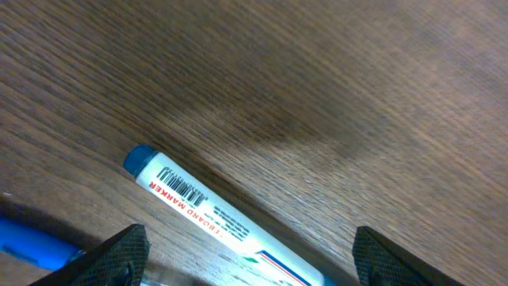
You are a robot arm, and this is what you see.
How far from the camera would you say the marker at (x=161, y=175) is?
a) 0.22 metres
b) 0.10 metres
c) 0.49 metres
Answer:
b
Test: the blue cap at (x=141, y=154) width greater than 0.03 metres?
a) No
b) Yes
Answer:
a
